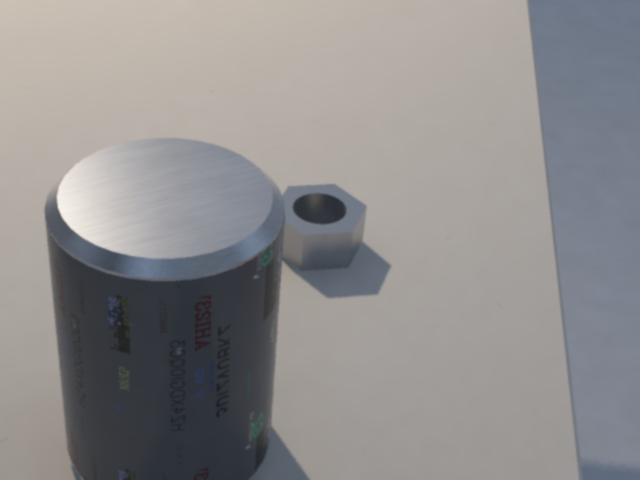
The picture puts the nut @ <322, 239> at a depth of 47.7 cm.
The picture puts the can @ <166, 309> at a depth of 31.3 cm.
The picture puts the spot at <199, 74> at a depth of 62.7 cm.
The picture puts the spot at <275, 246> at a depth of 32.9 cm.
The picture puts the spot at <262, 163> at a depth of 55.5 cm.
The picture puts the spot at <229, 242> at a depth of 31.6 cm.
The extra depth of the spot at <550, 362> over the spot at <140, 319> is 13.3 cm.
